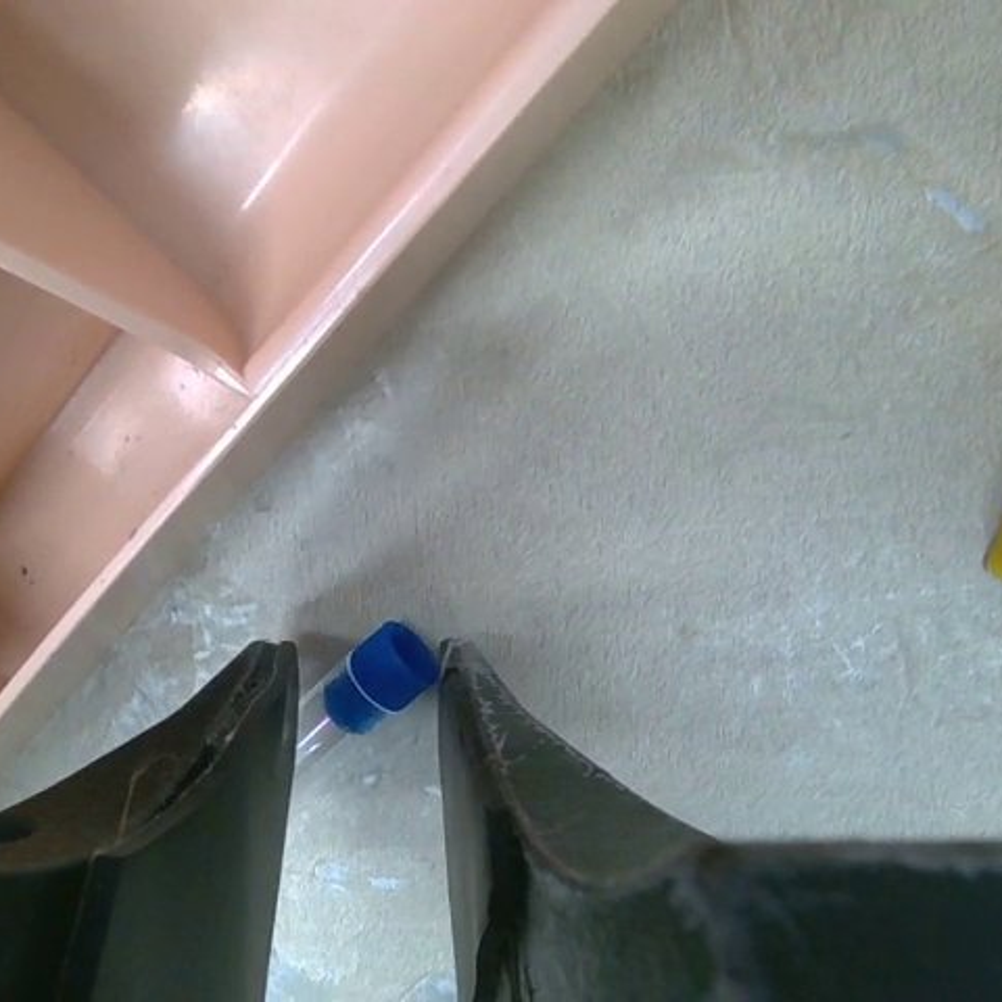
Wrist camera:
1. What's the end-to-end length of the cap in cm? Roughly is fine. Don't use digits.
two centimetres
